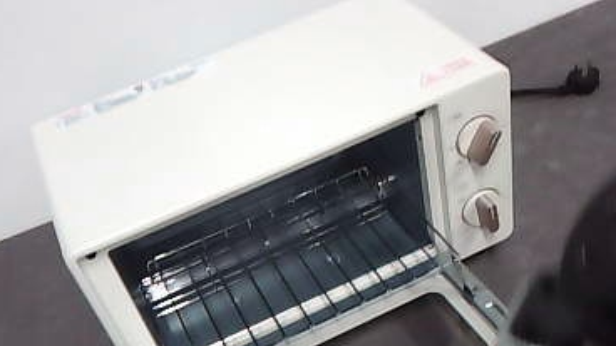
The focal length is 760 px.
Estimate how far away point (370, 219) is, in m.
0.748
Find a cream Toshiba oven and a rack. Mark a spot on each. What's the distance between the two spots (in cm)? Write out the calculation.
Cream Toshiba oven: at (275, 258), depth ≈ 73.8 cm
Rack: at (312, 253), depth ≈ 73.2 cm
Difference in the image plane ≈ 3.6 cm
Depth difference = 73.8 - 73.2 = 0.6 cm
Total distance = √(difference in the image plane² + depth difference²) = √(3.6² + 0.6²) = 3.6 cm
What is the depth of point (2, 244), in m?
0.917
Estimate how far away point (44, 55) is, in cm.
81.5
